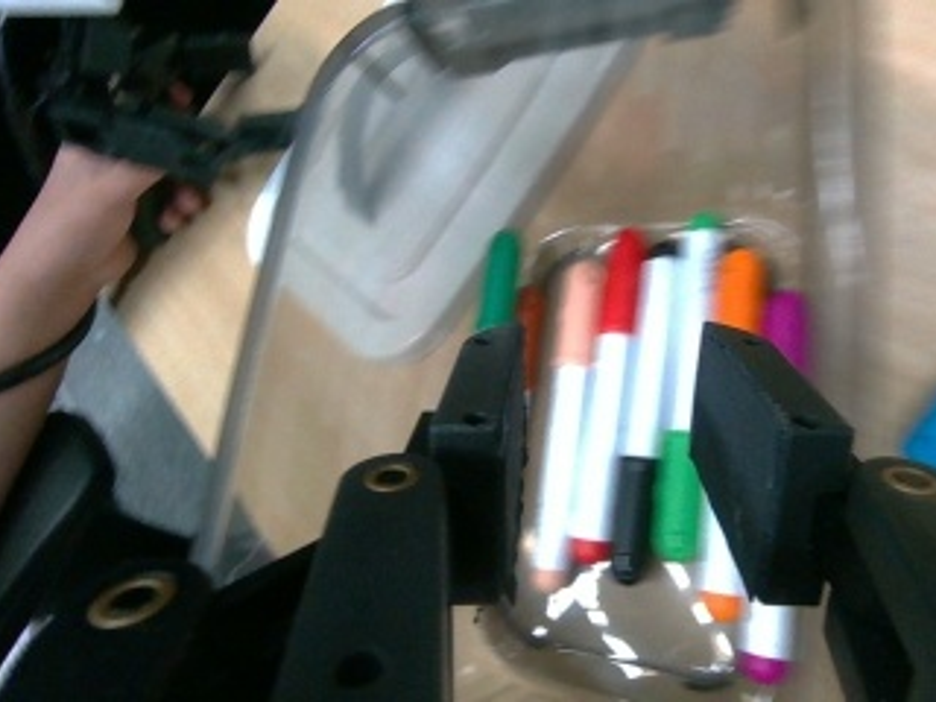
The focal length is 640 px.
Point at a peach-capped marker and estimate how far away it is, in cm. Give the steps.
Pixel: (583, 276)
Edges: (543, 589), (583, 258)
Size in pixels = sqrt((583 - 543)^2 + (589 - 258)^2) = 333 px
True size: about 13.8 cm
Depth = focal length * true size / size in pixels = 640 * 13.8 / 333 = 26.5 cm
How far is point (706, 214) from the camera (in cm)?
25.6
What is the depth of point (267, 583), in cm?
6.5
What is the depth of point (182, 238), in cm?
43.2
